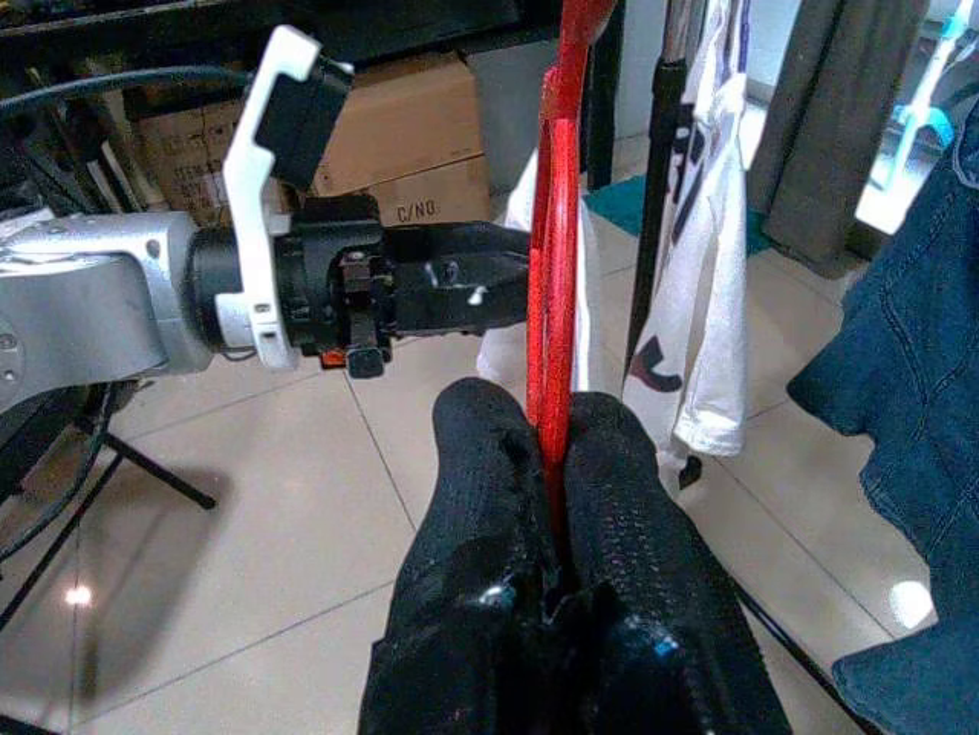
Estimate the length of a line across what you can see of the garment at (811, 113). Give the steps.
Physical span ≈ 23.1 cm
Edges: (771, 99), (881, 137)
Span in the image = √((881 - 771)² + (137 - 99)²) = 116 px
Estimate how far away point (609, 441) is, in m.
0.081
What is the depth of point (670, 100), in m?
0.577
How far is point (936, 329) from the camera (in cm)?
43.2
